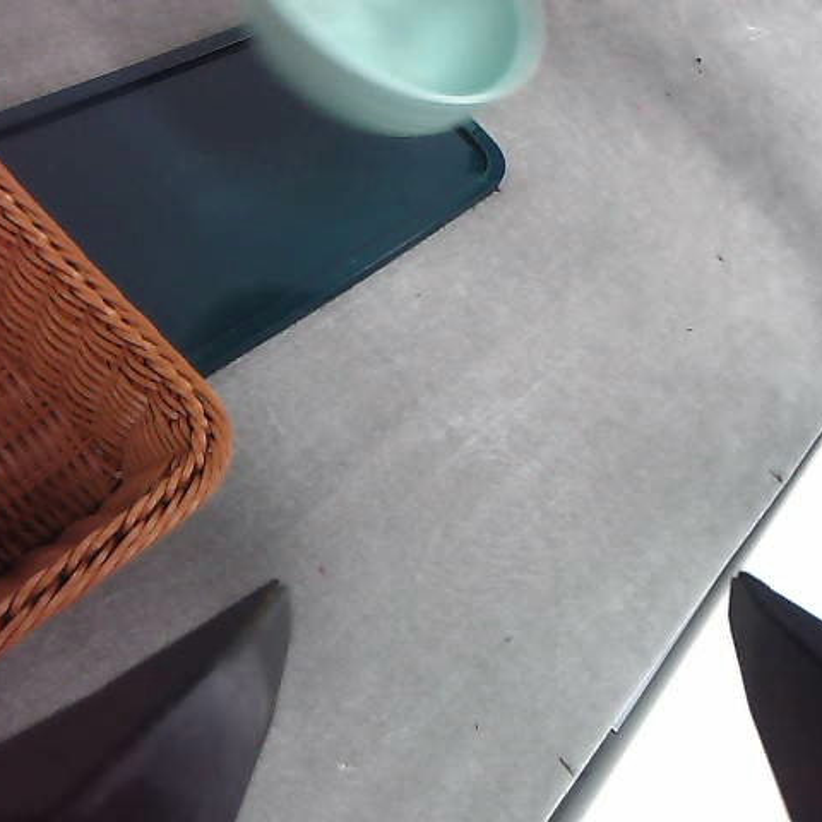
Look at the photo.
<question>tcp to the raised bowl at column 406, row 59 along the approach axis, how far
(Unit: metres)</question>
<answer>0.322 m.</answer>
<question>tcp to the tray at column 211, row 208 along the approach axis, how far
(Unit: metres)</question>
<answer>0.305 m.</answer>
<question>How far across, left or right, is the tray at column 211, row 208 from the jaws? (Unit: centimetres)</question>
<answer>Left: 15.5 cm.</answer>
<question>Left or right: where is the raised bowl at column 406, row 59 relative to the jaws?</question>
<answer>Left.</answer>
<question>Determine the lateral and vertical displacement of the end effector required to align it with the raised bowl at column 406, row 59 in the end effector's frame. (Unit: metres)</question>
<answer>Left: 0.054 m / up: 0.100 m.</answer>
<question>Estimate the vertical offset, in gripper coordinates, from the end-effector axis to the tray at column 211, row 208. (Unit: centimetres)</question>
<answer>Up: 2.9 cm.</answer>
